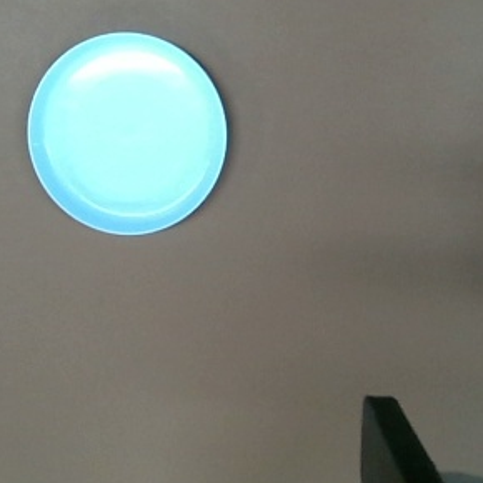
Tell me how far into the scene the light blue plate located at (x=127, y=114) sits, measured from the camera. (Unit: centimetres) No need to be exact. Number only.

60

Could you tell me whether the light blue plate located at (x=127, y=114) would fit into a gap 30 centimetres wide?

yes

